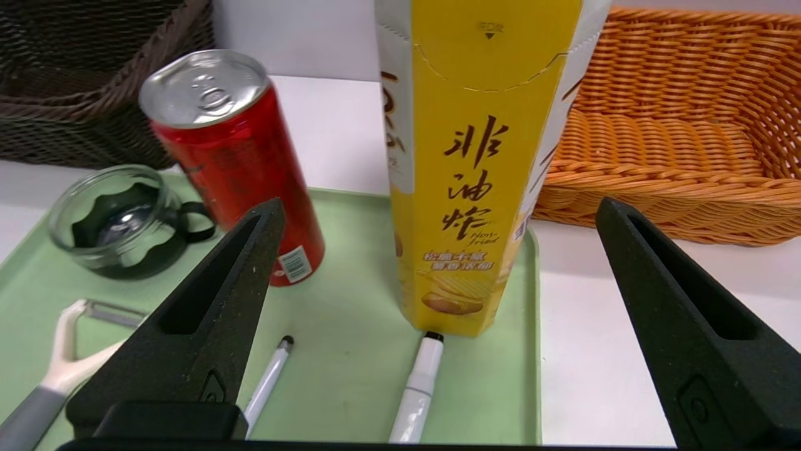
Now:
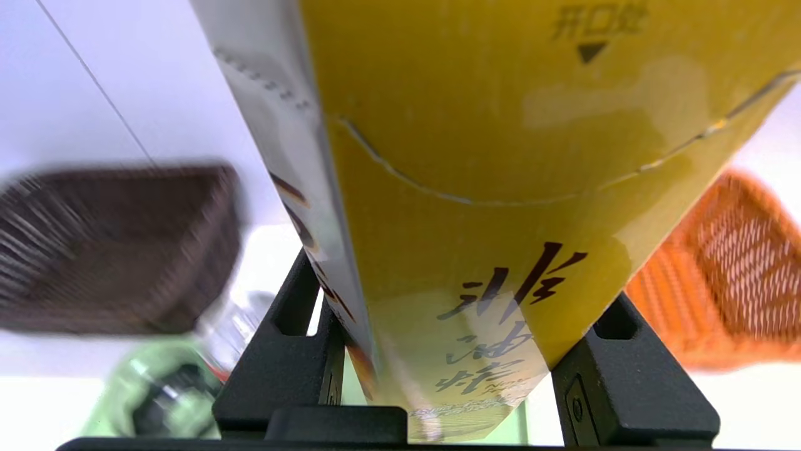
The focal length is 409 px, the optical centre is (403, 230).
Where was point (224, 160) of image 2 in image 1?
out of view
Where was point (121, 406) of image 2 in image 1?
[60, 216]
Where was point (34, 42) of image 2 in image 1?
out of view
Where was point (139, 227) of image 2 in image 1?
[100, 54]
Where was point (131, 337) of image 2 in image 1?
[83, 162]
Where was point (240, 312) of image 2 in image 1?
hidden
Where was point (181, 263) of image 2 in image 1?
[138, 60]
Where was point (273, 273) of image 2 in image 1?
hidden
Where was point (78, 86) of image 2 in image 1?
out of view
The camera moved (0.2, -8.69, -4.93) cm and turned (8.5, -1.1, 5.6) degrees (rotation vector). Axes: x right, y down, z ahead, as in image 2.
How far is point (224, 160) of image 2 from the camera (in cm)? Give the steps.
Match in image 1: out of view, so can't triangulate
Depth ≈ 46.0 cm
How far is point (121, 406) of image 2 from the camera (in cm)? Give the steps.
Match in image 1: (60, 216)
Lens distortion: small
With the camera's turn undone = (60, 216) rotated by (-8.5, 1.1, -5.6) degrees = (72, 310)
Parallax in y = 310 − 406 = -96 px
Pixels from centre = 310 − 230 = 80 px
Depth = (focal length × move down − pixels from centre × move ahead) / parallax = (409 × (-8.69) − 80 × (-4.93)) / (-96) = (-3554.21 − (-394.4)) / (-96) = -3159.81 / (-96) = 32.9 cm
